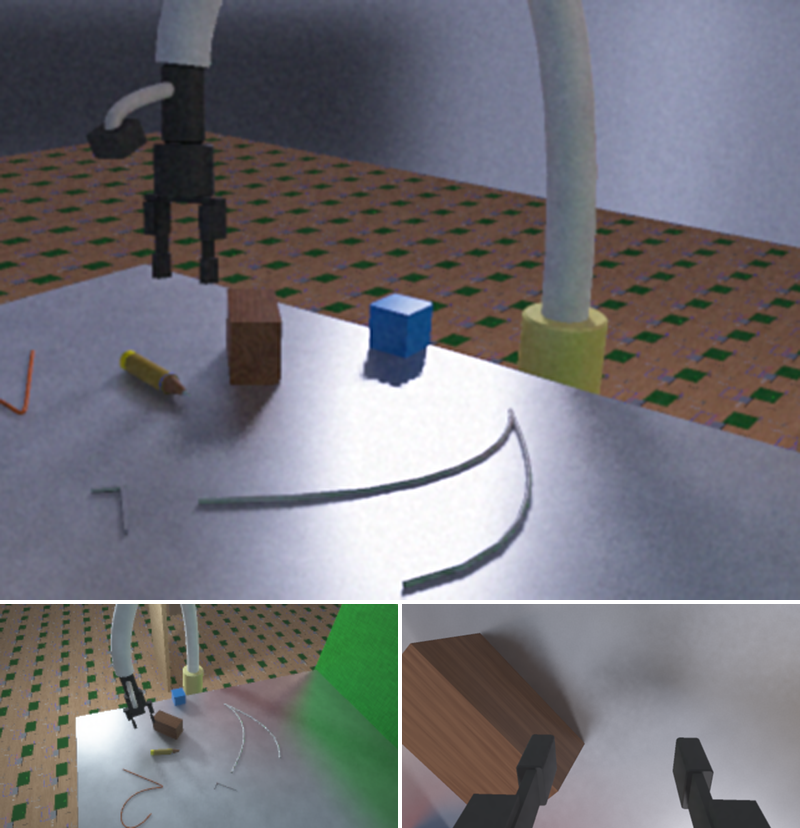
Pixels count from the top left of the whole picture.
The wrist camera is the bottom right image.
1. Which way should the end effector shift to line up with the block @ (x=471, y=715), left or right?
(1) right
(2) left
2
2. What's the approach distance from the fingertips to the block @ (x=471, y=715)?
0.018m
